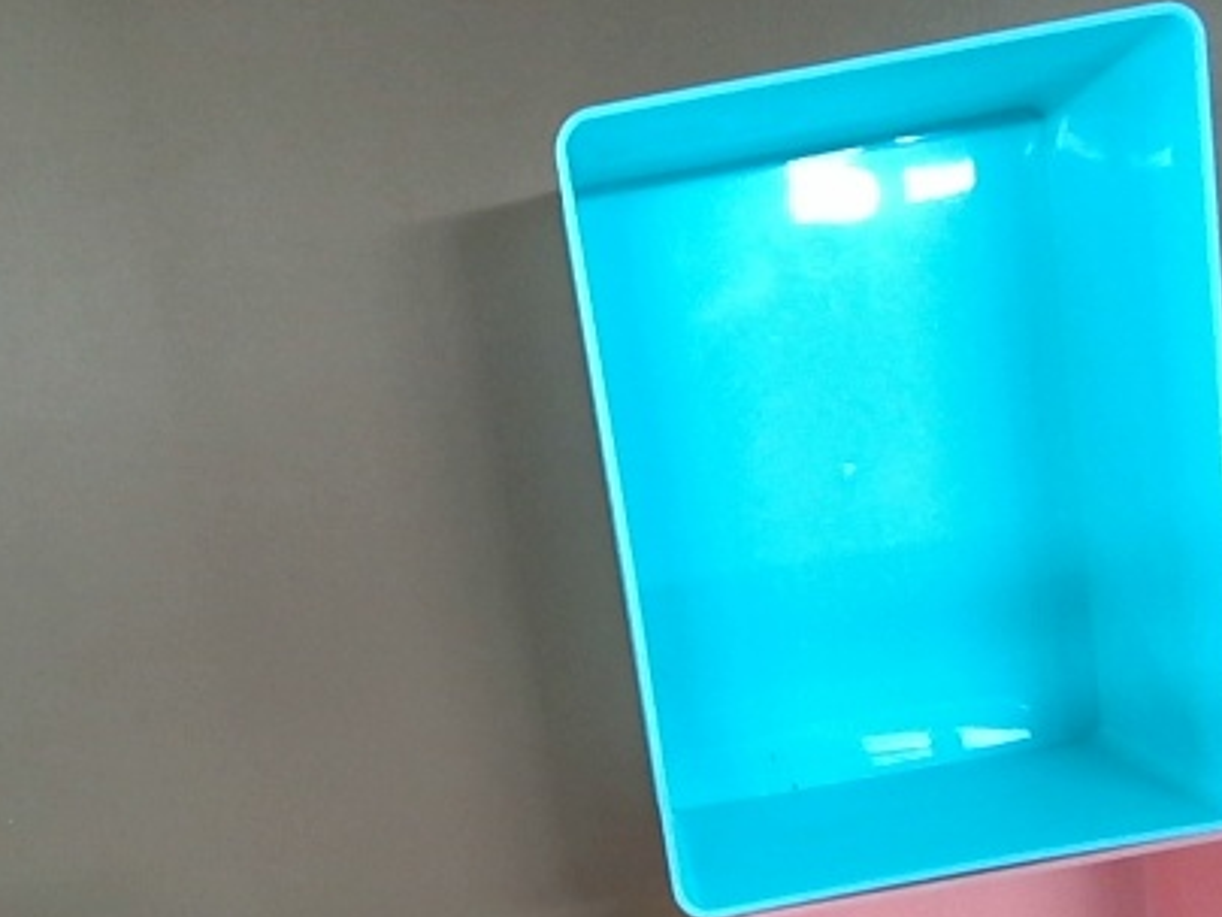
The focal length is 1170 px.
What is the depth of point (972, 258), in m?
0.53
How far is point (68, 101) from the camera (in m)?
0.51
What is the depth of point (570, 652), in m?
0.56
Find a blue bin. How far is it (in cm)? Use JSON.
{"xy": [902, 292], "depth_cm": 53.3}
